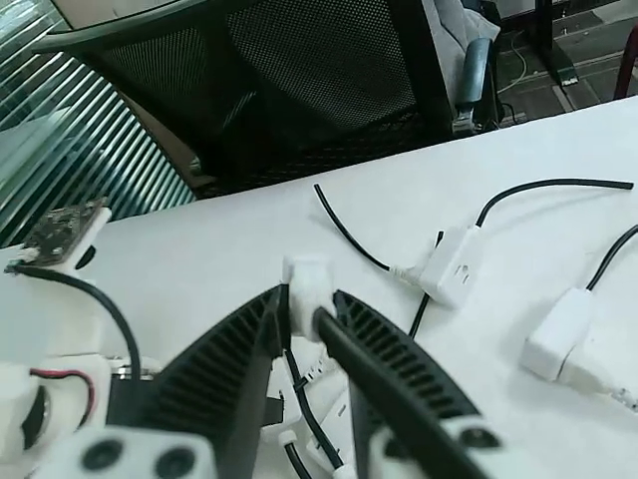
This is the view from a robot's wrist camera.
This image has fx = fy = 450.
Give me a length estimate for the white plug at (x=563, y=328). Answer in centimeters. 5.7 centimetres.
